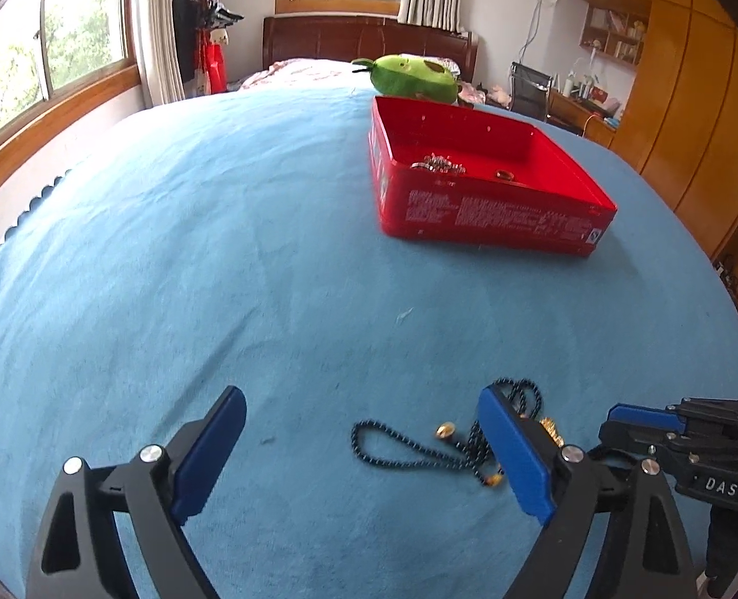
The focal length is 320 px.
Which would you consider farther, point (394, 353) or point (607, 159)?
point (607, 159)

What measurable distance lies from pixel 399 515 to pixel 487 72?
124.31 inches

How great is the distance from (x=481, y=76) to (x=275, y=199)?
2.927 meters

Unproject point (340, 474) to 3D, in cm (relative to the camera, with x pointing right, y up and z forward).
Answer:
(-1.4, -9.1, 14.6)

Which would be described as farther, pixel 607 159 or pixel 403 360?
pixel 607 159

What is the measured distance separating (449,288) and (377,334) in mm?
72

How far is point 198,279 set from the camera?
0.217 metres

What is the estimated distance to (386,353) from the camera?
0.195m

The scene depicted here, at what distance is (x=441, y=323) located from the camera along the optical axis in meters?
0.214

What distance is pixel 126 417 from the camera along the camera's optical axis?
14.3 centimetres

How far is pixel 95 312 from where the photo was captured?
0.608 feet

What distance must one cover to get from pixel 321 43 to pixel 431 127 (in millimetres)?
2458

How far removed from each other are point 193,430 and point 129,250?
247 mm

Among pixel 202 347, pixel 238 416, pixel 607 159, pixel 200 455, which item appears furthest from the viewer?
pixel 607 159

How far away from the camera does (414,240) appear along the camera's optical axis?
26.7 centimetres

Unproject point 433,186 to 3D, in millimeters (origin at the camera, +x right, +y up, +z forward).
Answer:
(49, 87, 227)

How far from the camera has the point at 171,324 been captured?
0.189 m

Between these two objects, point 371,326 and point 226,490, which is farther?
point 371,326

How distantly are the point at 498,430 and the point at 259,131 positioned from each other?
0.480 metres

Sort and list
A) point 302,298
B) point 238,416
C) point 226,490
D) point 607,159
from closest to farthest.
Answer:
point 238,416, point 226,490, point 302,298, point 607,159

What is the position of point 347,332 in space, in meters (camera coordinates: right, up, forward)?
(-0.014, -0.021, 0.201)

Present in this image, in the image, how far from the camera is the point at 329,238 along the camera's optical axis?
0.842ft

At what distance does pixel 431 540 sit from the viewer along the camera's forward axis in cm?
12.5
